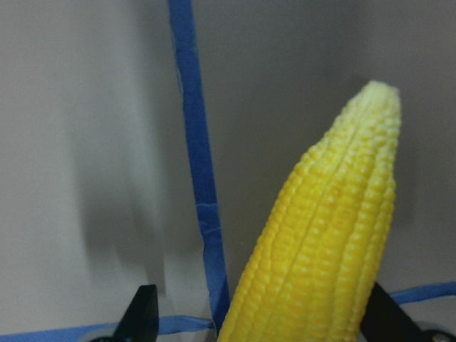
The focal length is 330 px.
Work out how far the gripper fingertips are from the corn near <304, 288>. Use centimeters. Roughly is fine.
roughly 5 centimeters

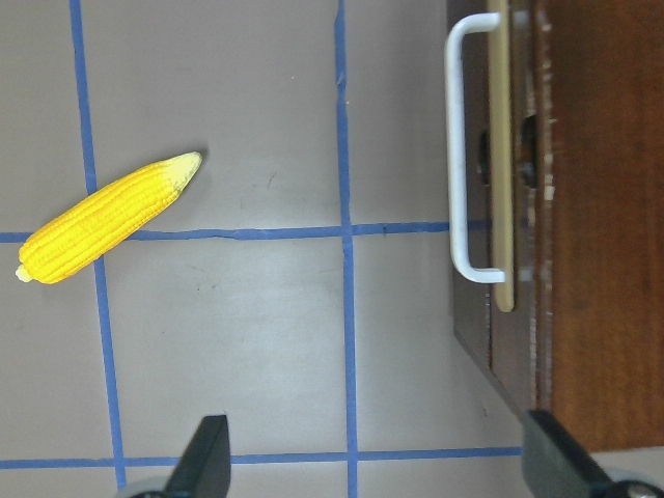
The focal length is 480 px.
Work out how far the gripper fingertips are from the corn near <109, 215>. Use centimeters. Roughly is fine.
roughly 35 centimeters

